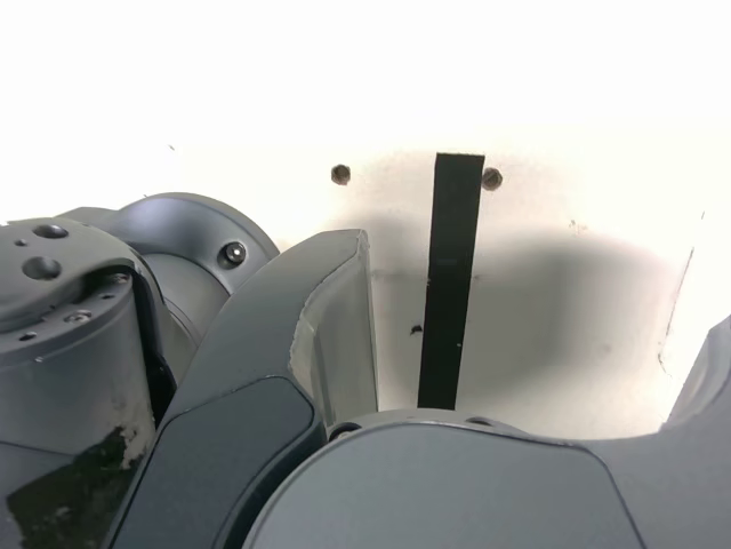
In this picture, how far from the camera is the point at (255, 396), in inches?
2.8 inches.

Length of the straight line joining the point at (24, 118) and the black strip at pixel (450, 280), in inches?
8.3 inches.

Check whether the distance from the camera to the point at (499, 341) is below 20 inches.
Yes.

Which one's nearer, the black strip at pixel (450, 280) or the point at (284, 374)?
The point at (284, 374).

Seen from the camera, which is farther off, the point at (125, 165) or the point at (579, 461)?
The point at (125, 165).

